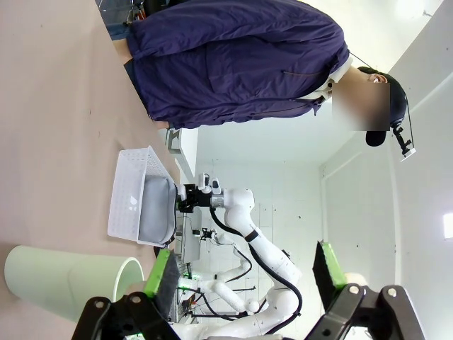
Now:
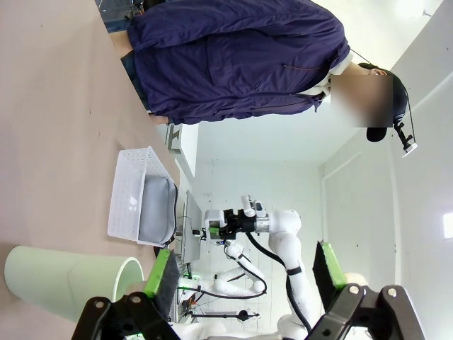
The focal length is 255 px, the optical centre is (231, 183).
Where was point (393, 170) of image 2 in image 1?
[393, 171]
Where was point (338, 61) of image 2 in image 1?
[338, 66]
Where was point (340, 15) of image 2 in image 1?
[340, 15]
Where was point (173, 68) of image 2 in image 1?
[173, 75]
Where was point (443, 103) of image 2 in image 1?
[442, 103]
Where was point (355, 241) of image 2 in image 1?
[356, 242]
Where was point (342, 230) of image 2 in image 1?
[343, 231]
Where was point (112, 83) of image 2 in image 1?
[113, 93]
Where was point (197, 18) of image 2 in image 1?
[197, 26]
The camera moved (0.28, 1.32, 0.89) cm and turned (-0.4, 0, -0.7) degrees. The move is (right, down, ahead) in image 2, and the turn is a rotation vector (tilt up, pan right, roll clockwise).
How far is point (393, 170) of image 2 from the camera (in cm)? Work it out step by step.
Match in image 1: (393, 171)
Lens distortion: too large to triangulate
Estimated depth ≈ 225.2 cm
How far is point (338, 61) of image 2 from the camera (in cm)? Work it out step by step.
Match in image 1: (338, 66)
Lens distortion: too large to triangulate
Estimated depth ≈ 66.4 cm
